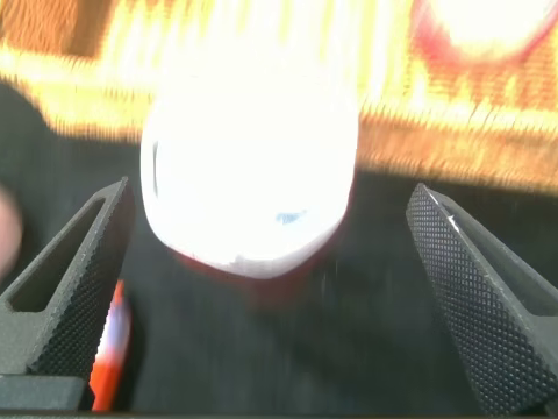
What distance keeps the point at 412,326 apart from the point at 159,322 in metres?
0.14

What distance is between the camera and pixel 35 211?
234 mm

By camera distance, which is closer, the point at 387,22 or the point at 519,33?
the point at 519,33

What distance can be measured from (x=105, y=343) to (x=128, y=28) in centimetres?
21.9

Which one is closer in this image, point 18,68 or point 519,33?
point 18,68

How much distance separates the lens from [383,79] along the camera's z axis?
0.841 ft

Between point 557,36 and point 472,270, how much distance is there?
0.832 feet

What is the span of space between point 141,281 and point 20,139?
0.451 ft

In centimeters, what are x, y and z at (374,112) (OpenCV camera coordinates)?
(4.4, -4.5, 18.2)

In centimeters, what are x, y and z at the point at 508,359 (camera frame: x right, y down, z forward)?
(4.7, 3.1, 8.2)

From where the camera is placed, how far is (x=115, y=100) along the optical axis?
207mm

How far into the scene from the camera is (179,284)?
8.75 inches

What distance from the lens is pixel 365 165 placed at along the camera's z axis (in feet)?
0.81

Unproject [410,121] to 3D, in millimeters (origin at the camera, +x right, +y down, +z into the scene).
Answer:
(62, -42, 187)

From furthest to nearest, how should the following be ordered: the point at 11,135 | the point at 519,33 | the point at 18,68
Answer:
1. the point at 11,135
2. the point at 519,33
3. the point at 18,68

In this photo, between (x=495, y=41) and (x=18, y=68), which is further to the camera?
(x=495, y=41)

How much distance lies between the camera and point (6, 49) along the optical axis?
8.02 inches

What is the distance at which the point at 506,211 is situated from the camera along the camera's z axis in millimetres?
236

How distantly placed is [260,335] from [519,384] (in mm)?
153

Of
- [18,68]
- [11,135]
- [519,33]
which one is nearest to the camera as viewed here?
[18,68]

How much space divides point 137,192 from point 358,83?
0.16 meters

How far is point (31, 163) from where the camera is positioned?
24.3cm

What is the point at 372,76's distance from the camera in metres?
0.26
